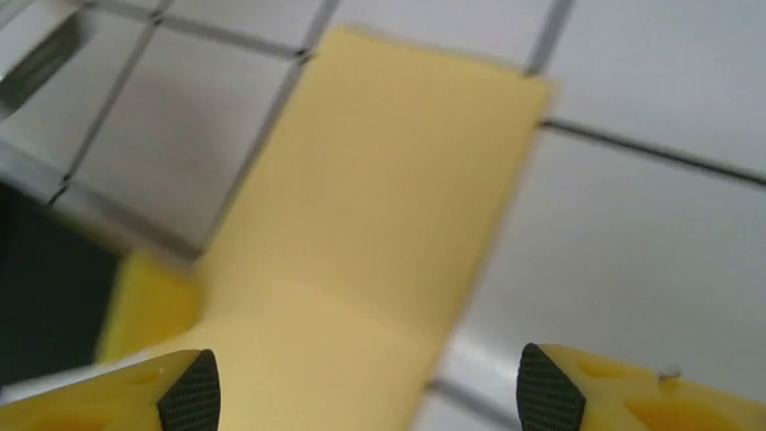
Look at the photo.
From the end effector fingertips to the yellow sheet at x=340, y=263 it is 0.106 m.
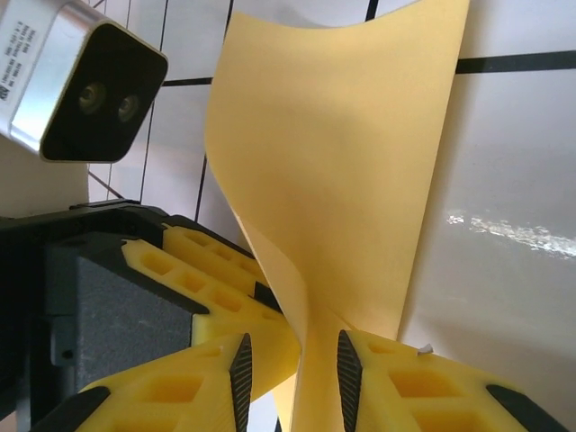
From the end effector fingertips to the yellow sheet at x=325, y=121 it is 0.082 m.
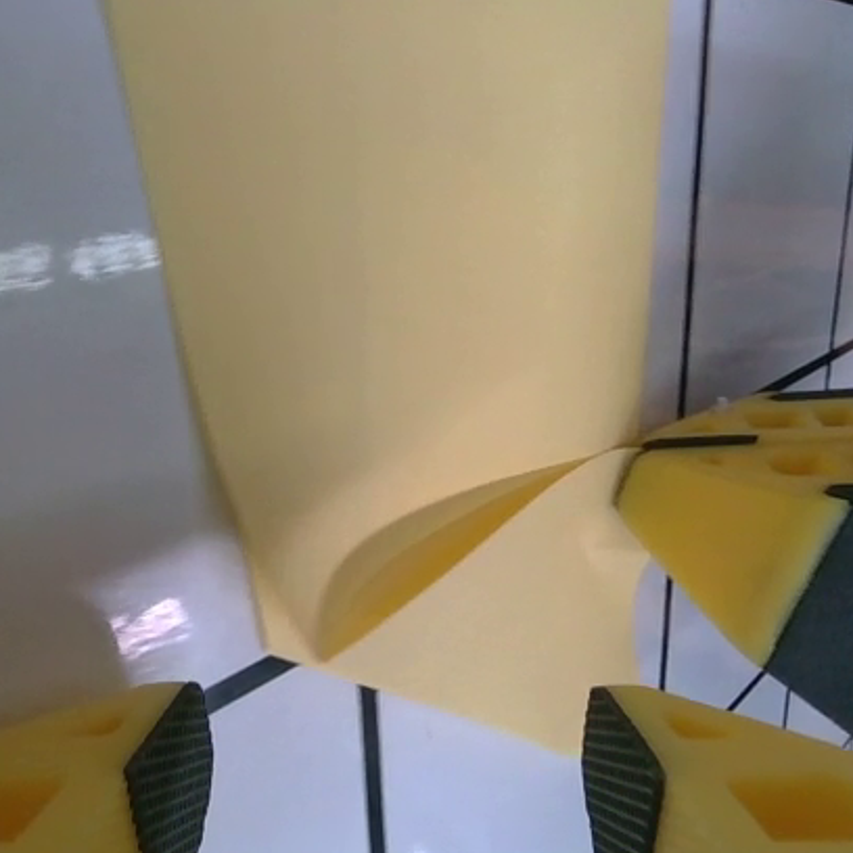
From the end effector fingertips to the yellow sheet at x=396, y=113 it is 0.076 m.
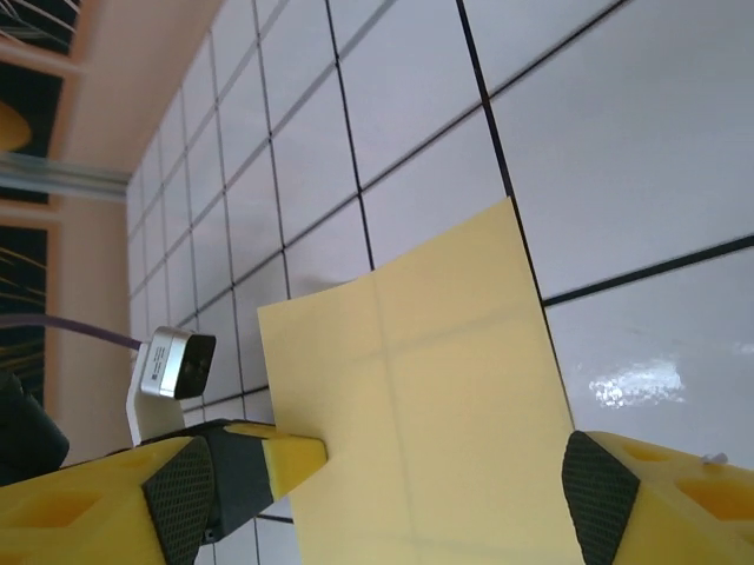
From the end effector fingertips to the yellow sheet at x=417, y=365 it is 0.155 m.
